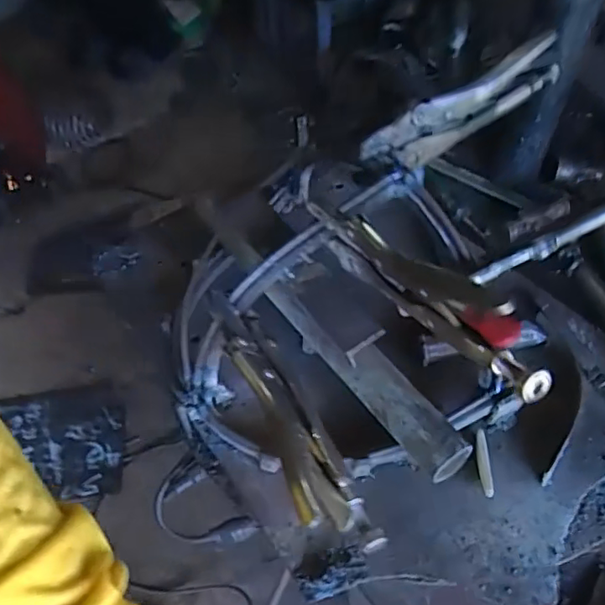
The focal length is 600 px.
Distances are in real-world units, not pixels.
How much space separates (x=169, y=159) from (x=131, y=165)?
11.8 centimetres

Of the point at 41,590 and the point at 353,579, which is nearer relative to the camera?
the point at 41,590

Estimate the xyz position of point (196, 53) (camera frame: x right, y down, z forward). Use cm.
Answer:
(-34.5, -81.4, 205.6)

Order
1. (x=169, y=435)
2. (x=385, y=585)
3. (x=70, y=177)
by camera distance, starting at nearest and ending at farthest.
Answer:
(x=385, y=585) → (x=169, y=435) → (x=70, y=177)

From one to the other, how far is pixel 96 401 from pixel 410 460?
113.4 centimetres

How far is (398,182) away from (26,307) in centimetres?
139.4

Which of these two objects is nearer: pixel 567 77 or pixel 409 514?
pixel 409 514

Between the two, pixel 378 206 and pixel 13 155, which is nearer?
pixel 378 206

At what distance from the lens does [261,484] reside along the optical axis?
1.299ft

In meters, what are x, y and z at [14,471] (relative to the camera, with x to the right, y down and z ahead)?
(-0.140, 0.083, 0.292)

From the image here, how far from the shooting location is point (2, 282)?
1.58 m

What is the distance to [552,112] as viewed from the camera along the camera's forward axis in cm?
51.8

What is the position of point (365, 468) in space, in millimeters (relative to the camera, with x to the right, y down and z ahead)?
(42, 110, 388)

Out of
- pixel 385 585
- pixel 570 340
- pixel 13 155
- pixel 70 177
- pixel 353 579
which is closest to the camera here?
pixel 353 579

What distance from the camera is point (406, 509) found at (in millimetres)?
385

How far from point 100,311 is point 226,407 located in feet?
3.89

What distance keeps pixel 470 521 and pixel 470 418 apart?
0.07 metres

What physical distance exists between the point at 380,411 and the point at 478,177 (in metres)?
0.31

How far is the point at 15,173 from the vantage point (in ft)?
5.52

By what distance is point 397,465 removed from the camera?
402 millimetres

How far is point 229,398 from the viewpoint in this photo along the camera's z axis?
0.43m

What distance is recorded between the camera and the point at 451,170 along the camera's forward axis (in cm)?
60.1

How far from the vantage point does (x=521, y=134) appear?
20.92 inches
